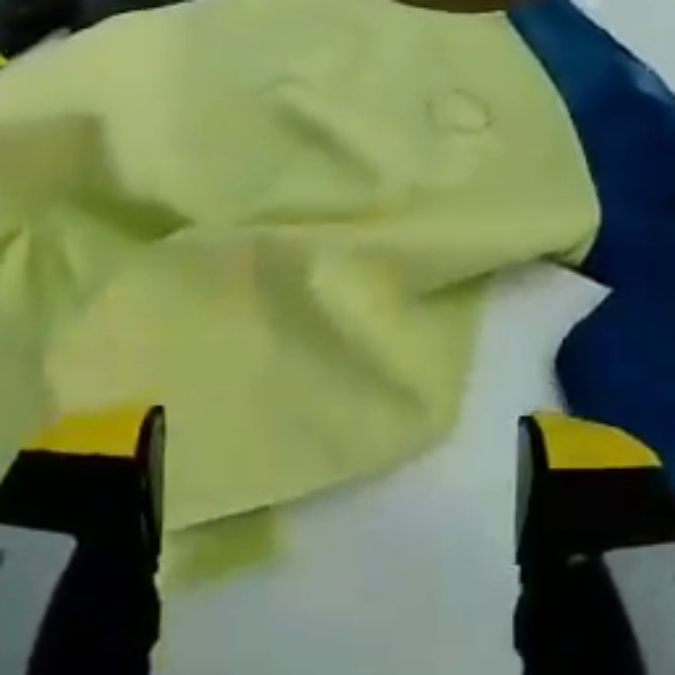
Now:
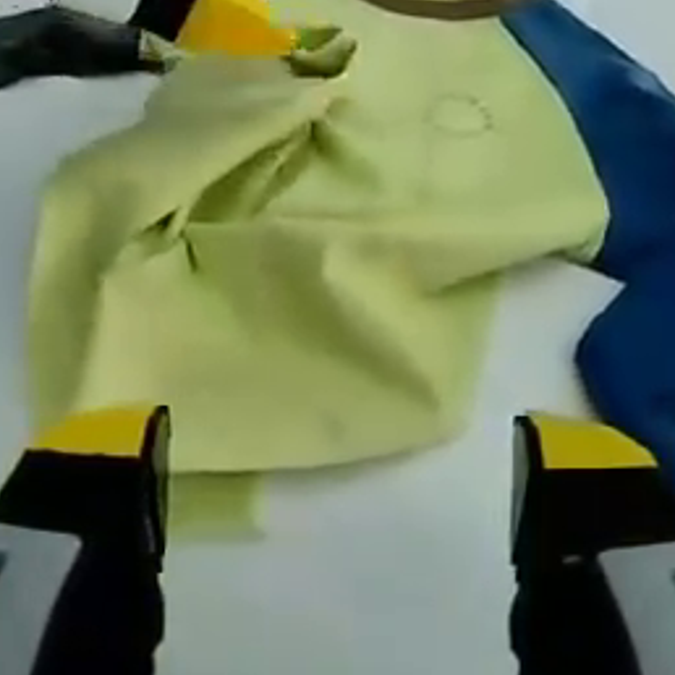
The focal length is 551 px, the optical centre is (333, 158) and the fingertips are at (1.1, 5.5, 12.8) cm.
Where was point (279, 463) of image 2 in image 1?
[271, 468]
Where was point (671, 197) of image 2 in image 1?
[664, 203]
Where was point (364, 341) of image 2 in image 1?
[354, 346]
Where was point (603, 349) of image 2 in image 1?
[584, 357]
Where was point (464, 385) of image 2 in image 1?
[451, 394]
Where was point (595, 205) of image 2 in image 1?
[587, 208]
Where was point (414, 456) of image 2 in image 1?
[401, 468]
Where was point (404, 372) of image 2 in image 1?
[392, 380]
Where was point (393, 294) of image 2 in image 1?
[383, 297]
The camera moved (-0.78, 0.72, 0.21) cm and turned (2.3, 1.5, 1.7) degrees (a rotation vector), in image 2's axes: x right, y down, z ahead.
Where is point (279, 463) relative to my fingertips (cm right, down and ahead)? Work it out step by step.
Match in image 1: (271, 468)
Lens distortion: too large to triangulate
Estimated depth: about 15.2 cm
Right of the camera: about -1.7 cm
Down from the camera: about 9.5 cm
From the fingertips = (right, down, depth) - fingertips = (-1.7, 9.5, 15.2) - (1.1, 5.5, 12.8) = (-2.8, 4.0, 2.4) cm
Between the fingers? no
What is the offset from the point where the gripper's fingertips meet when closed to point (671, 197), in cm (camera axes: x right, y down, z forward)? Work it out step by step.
Match in image 1: (664, 203)
Lens distortion: too large to triangulate
Estimated depth: about 20.4 cm
Right of the camera: about 14.4 cm
Down from the camera: about 1.7 cm
From the fingertips = (right, down, depth) - fingertips = (14.4, 1.7, 20.4) - (1.1, 5.5, 12.8) = (13.3, -3.8, 7.6) cm
Between the fingers? no
